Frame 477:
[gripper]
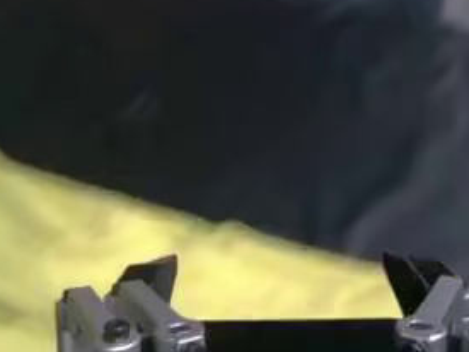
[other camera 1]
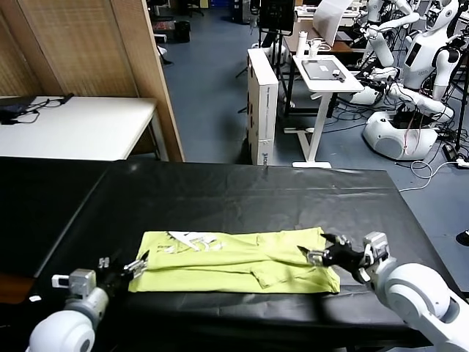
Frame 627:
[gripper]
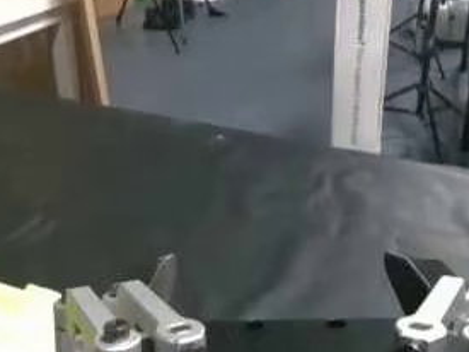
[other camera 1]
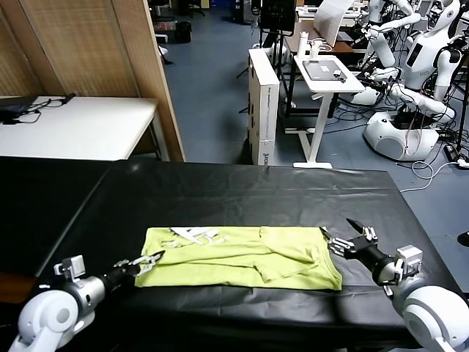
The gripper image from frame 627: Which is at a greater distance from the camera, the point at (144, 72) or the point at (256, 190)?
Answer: the point at (144, 72)
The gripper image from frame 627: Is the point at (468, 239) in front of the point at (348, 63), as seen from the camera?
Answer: yes
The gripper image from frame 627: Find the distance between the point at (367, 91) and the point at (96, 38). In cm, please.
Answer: 62.1 centimeters
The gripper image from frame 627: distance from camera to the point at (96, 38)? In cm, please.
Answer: 127.0 centimeters
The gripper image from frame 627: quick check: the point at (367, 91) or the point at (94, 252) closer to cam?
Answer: the point at (94, 252)
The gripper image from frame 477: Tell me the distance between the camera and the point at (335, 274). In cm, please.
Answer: 32.5 centimeters
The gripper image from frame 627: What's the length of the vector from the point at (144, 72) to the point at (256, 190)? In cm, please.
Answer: 273.4 centimeters
